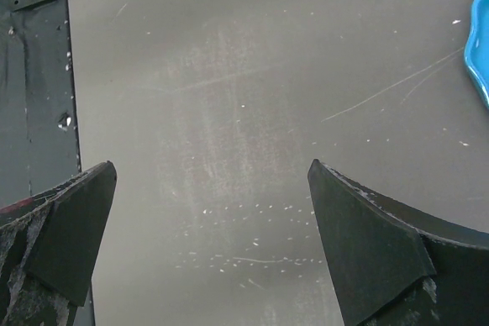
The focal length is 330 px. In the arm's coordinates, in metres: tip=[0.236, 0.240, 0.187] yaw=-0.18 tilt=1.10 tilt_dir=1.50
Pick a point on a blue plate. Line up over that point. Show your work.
Blue plate: at (476, 49)
Going straight down, the gripper lands at: (252, 185)
Error right in the picture: about 0.197 m
Error up in the picture: about 0.113 m
Picture right, in the arm's axes = (cos(yaw), sin(yaw)) = (cos(-0.18), sin(-0.18)) = (0.984, -0.179)
Picture up, in the arm's axes = (-sin(yaw), cos(yaw)) = (0.179, 0.984)
Move = error right * picture right + error up * picture up = 0.197 * (0.984, -0.179) + 0.113 * (0.179, 0.984) = (0.214, 0.076) m
New position = tip + move = (0.236, 0.240) + (0.214, 0.076) = (0.450, 0.316) m
Length of the move = sqrt(0.214^2 + 0.076^2) = 0.227 m
Lined up to begin with (within 0.02 m)? 0.227 >= 0.02, so no
